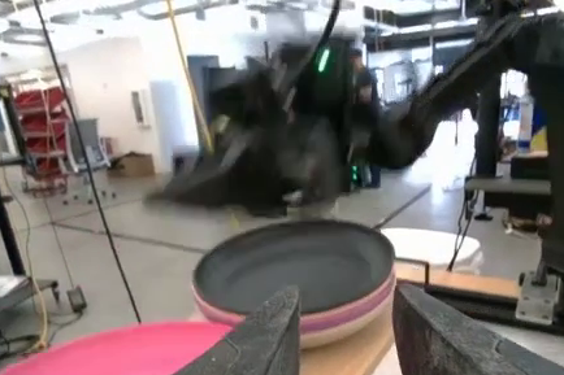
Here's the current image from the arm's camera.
how much do we translate the arm in the plane at right angles to the fingers to target the hot pink plate at pixel 124,358
Answer in mm. To point right at the hot pink plate at pixel 124,358, I need to shift 150 mm to the left and 136 mm down.
Fingertips to the black plate at pixel 329,257: how far? Answer in mm. Measured at the fingertips, my distance to the black plate at pixel 329,257 is 336 mm.
How far forward must the end effector still travel before its fingertips come level with the hot pink plate at pixel 124,358? Answer in mm. The approach depth from the fingertips to the hot pink plate at pixel 124,358 is about 164 mm.
